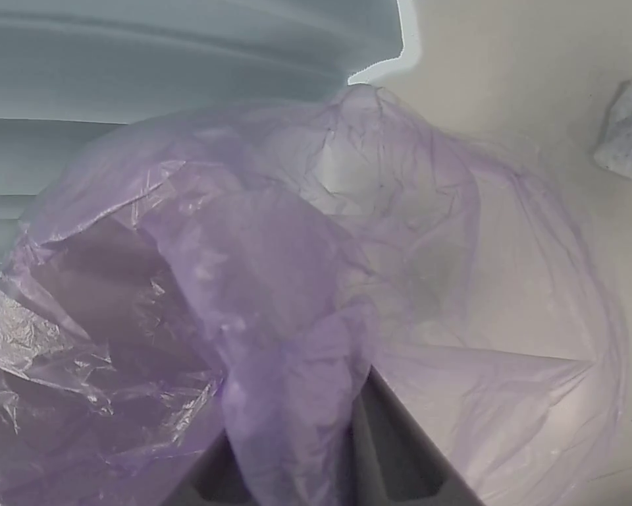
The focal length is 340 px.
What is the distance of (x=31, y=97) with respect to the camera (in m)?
0.33

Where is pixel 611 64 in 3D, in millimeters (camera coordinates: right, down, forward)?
(342, -200, 270)

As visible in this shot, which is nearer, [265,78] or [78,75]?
[78,75]

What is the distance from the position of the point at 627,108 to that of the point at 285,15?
452 mm

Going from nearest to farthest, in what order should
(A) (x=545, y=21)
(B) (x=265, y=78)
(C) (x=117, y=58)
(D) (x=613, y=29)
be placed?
1. (D) (x=613, y=29)
2. (A) (x=545, y=21)
3. (C) (x=117, y=58)
4. (B) (x=265, y=78)

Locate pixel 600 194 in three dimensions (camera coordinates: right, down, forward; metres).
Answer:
(0.333, -0.056, 0.322)

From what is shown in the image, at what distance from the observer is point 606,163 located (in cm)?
29.6

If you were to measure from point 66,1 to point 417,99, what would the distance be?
0.55 metres

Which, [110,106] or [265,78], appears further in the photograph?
[265,78]

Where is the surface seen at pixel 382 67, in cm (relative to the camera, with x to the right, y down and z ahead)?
(12.7, -34.7, 57.5)

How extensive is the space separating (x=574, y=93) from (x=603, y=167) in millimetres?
98

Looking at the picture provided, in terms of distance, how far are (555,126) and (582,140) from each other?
4.1 centimetres

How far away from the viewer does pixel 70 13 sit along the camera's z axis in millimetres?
322

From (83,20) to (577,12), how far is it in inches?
25.55

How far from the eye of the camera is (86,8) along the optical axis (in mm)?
322

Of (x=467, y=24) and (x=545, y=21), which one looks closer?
(x=545, y=21)

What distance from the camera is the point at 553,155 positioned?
1.182ft

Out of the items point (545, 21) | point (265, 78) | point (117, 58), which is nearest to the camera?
point (545, 21)

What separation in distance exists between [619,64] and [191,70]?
56.9 cm

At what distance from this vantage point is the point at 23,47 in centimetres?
31.6

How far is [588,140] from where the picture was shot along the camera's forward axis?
320mm

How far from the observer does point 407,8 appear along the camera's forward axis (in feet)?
1.62

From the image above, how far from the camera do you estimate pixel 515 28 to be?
1.164 feet
